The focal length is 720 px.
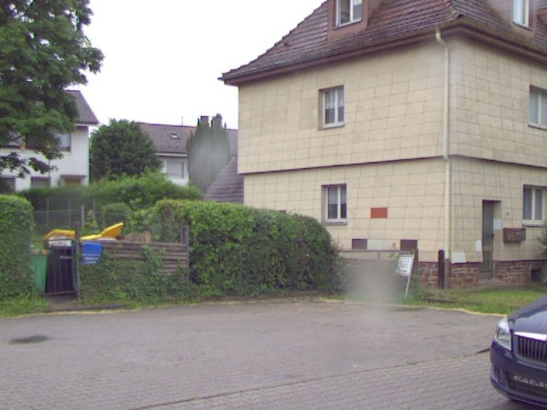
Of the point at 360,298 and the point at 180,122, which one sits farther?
the point at 180,122

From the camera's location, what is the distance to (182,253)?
15.2 meters

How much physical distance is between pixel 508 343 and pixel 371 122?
45.1 ft

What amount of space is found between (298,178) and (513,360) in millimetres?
16012

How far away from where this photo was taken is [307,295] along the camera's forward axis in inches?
689

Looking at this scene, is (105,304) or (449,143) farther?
(449,143)

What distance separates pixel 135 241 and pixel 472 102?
8.89 meters

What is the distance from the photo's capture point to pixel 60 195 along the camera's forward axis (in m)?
31.7

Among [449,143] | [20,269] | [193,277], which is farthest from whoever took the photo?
[449,143]

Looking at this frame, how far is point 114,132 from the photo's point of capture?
174 feet

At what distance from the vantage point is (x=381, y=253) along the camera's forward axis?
689 inches

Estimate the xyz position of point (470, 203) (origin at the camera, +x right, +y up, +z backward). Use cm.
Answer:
(490, 4, -1791)

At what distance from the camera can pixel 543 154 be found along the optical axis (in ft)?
66.0

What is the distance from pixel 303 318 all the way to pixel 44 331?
438cm

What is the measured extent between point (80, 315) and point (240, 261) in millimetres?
4728

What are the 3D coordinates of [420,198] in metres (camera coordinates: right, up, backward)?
(3.73, 0.15, -18.22)

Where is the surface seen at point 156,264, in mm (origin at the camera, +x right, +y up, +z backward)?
(-2388, -1186, -14697)

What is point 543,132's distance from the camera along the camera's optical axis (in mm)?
20144

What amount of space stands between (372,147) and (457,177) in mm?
2653

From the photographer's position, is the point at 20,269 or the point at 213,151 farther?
the point at 213,151

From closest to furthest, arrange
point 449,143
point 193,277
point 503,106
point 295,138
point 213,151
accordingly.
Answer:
1. point 193,277
2. point 449,143
3. point 503,106
4. point 295,138
5. point 213,151

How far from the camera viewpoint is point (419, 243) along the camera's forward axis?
59.6 ft

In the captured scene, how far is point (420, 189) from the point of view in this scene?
1825 centimetres
